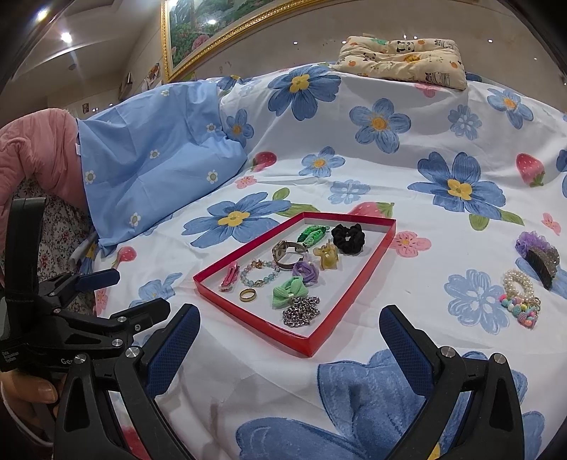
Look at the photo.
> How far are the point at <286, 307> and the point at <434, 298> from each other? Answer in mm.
I get 185mm.
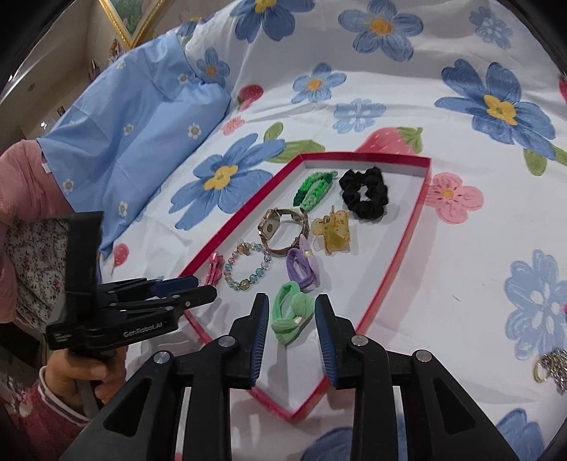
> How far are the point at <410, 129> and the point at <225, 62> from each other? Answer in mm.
I get 611mm.
